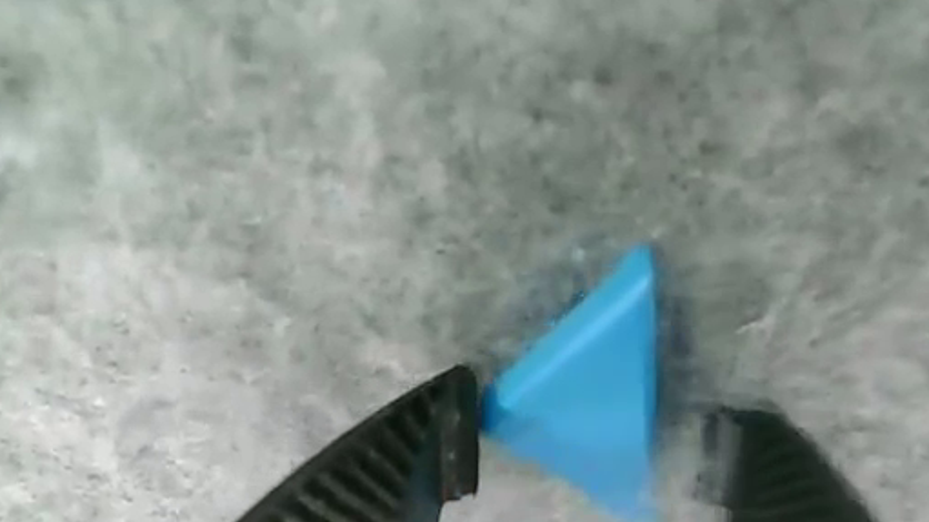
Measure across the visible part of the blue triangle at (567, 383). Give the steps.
Real size: about 2.2 cm
Edges: (494, 382), (659, 386)
Apparent size = sqrt((659 - 494)^2 + (386 - 382)^2) = 165 px
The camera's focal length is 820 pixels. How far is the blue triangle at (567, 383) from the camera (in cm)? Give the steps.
Distance from the camera = focal length * real size / apparent size = 820 * 2.2 / 165 = 10.9 cm
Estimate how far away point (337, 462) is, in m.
0.102
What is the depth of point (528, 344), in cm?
11.1
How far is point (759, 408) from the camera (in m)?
0.113
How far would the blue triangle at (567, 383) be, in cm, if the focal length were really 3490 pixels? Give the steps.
Distance from the camera = focal length * real size / apparent size = 3490 * 2.2 / 165 = 46.5 cm
